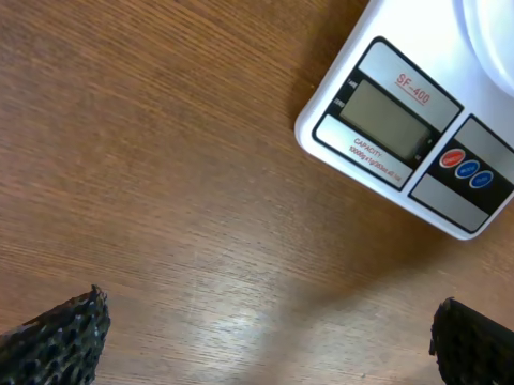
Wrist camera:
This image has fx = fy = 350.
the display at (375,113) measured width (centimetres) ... 2.1
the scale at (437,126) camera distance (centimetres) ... 18.7
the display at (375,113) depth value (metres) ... 0.175
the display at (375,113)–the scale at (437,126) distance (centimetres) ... 4.0
